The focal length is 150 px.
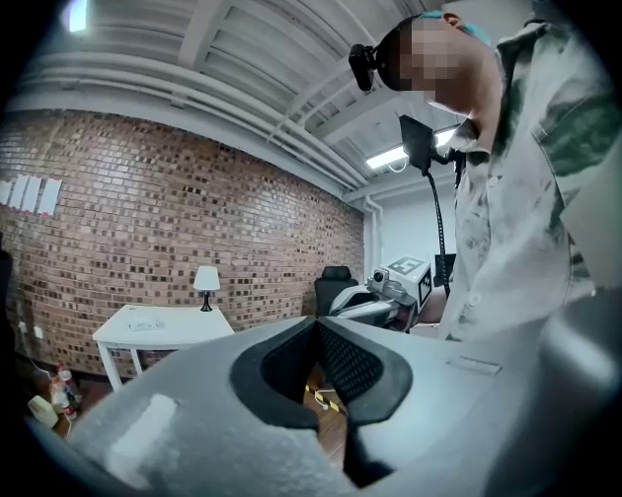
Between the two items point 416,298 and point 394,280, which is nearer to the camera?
point 416,298

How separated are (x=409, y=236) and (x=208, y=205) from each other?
282.4cm

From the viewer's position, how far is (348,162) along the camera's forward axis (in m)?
2.283

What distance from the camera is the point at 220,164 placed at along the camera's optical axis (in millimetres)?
1207

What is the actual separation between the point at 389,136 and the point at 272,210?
188.0cm

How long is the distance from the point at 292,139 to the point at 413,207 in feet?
7.233

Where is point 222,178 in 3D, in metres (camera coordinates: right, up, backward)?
(-0.848, 0.665, -1.231)

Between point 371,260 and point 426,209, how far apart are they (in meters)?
1.404

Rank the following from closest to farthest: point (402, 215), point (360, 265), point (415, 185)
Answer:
1. point (415, 185)
2. point (402, 215)
3. point (360, 265)

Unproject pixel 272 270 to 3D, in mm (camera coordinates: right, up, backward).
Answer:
(-412, -242, -1582)

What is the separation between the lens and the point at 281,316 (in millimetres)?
1614

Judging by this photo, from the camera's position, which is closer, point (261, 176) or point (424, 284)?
point (424, 284)

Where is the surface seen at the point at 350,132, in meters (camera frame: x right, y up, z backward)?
(0.447, 1.304, -1.387)

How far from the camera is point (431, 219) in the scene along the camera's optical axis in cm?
202.3

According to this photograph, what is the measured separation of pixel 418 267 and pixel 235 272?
1.415 m

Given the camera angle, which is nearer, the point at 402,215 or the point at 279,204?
the point at 279,204

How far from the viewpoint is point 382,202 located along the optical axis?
2.636 m

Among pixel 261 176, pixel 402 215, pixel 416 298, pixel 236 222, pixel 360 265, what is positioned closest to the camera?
pixel 416 298

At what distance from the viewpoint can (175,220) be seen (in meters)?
0.956

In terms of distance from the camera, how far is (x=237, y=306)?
1288mm

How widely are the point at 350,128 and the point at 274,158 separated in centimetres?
95.1

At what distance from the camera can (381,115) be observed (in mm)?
1108

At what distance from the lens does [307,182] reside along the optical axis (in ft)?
6.581
